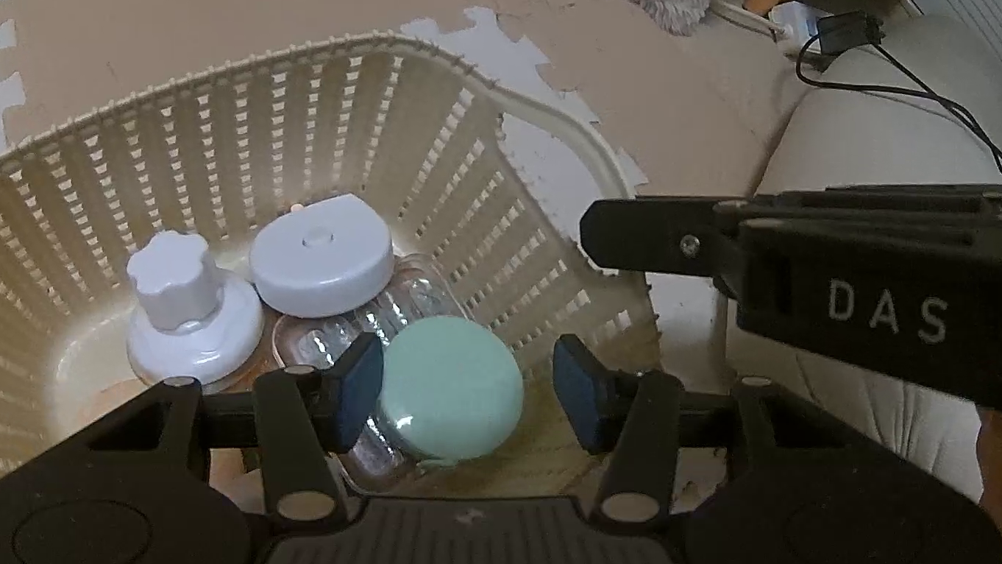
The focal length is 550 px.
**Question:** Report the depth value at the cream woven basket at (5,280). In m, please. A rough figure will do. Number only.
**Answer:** 0.13

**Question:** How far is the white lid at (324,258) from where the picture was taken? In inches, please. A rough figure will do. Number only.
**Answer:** 7

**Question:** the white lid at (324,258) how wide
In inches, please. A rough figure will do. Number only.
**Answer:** 2

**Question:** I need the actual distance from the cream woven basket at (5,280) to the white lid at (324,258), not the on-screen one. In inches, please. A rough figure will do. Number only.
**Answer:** 4

